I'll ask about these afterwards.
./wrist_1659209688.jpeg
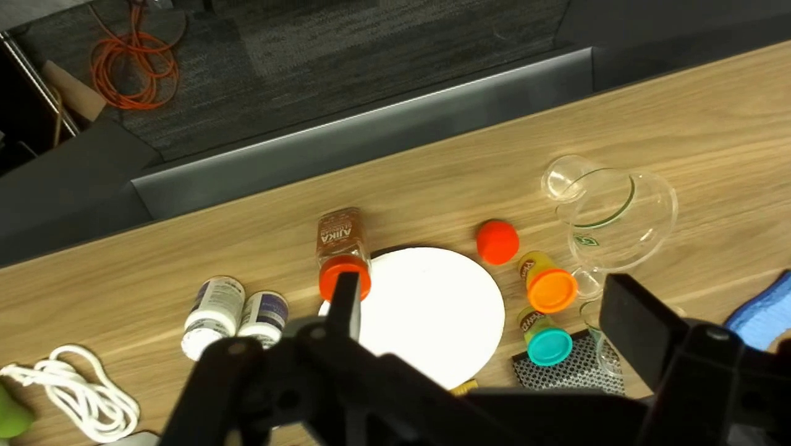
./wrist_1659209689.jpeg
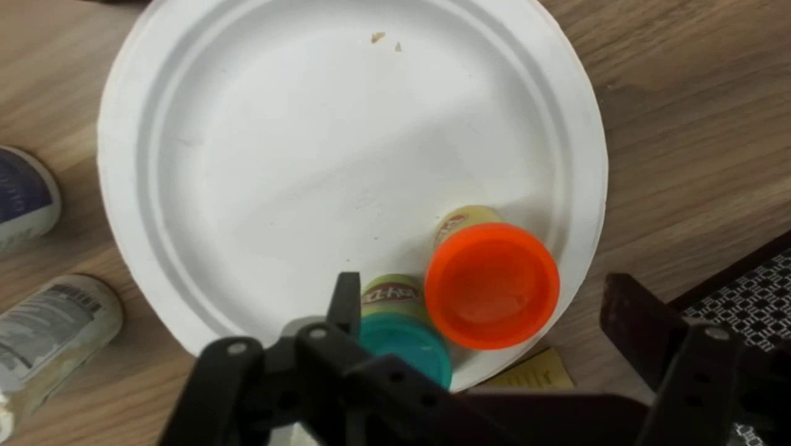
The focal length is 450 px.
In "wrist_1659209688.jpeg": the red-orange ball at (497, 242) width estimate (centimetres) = 4
